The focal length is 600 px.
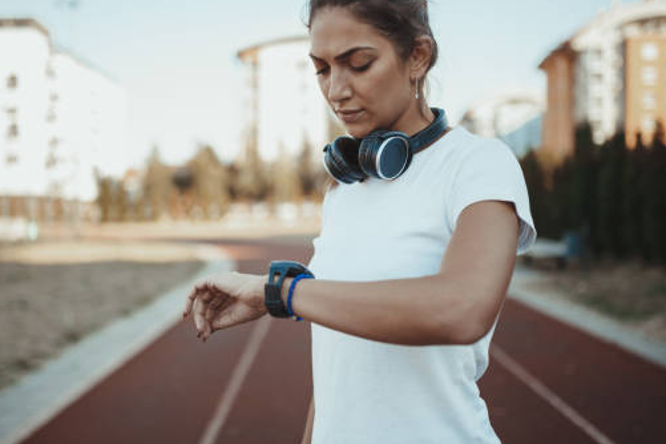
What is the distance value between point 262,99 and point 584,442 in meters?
67.7

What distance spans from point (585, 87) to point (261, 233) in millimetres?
29916

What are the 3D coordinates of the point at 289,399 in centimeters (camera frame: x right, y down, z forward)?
(-46, 183, 615)

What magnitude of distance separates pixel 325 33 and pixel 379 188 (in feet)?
1.00

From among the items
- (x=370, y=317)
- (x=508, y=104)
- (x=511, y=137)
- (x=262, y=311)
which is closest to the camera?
(x=370, y=317)

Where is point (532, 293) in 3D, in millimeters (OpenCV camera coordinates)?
(4493, 1606, 13702)

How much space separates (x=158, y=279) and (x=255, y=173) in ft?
148

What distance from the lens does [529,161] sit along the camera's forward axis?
23.7m

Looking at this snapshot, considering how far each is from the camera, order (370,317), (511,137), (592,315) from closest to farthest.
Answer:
(370,317)
(592,315)
(511,137)

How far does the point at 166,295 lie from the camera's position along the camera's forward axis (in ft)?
44.0

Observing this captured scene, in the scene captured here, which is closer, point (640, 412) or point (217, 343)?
point (640, 412)

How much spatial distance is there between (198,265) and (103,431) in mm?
15070

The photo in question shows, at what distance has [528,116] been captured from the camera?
5847 centimetres

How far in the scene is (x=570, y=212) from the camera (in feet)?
59.5

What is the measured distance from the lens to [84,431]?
5.14 metres

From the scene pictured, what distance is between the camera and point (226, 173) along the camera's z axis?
6167 centimetres

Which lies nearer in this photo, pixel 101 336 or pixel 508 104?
pixel 101 336

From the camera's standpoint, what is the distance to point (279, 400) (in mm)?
6110

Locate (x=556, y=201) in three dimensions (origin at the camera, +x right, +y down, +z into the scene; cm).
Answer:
(765, -71, 2086)

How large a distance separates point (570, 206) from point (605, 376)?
12.4 metres

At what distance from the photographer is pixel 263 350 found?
27.6 ft

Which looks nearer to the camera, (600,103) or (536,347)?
(536,347)

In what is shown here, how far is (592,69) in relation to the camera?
50.4 m
